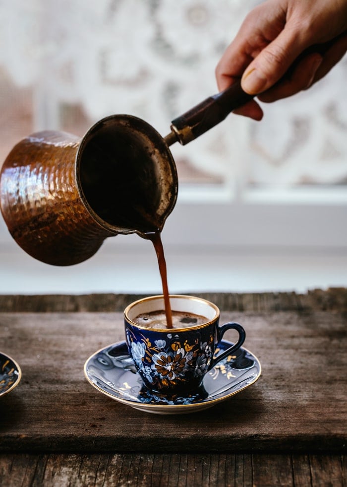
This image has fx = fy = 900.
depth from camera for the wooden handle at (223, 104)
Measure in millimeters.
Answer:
About 698 mm.
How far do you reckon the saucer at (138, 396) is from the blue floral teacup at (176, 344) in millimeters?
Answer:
About 45 mm.
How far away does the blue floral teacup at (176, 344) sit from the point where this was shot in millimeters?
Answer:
About 573 mm.
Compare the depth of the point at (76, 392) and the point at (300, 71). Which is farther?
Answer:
The point at (300, 71).
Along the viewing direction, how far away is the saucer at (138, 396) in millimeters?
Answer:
About 584 mm.
